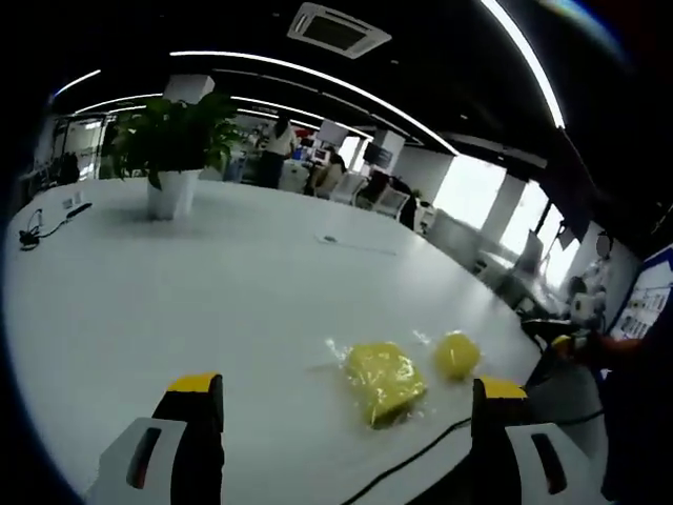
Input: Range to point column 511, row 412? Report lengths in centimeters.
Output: 6.2 cm
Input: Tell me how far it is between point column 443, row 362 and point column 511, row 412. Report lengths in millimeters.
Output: 274 mm
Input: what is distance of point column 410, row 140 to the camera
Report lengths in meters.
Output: 5.689 m
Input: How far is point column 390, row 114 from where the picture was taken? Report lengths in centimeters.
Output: 441.5 cm
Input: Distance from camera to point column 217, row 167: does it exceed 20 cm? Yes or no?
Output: yes
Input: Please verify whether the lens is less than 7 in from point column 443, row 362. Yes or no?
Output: no
